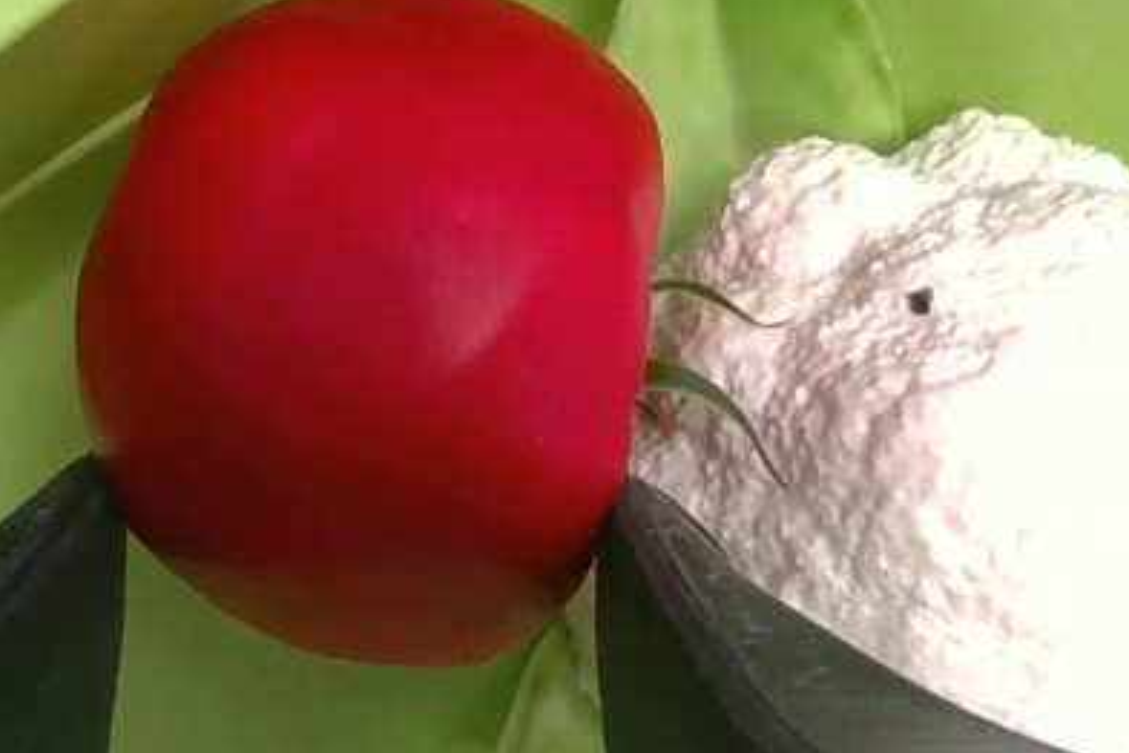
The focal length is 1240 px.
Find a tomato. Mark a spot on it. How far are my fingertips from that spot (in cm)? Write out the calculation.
Where the fingertips would meet: at (373, 498), depth ~ 14.9 cm
Tomato: at (372, 245), depth ~ 11.8 cm
Ahead = object depth - fingertip depth = 11.8 - 14.9 = -3.1 cm
Right of the fingertips ~ 0.1 cm
Down from the fingertips ~ -2.8 cm
Distance = sqrt(ahead**2 + right**2 + down**2) = sqrt((-3.1)**2 + 0.1**2 + (-2.8)**2) = 4.2 cm
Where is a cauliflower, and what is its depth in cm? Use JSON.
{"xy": [1084, 518], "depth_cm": 14.5}
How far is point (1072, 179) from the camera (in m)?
0.178
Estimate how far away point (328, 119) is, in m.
0.122
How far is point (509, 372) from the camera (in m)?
0.120
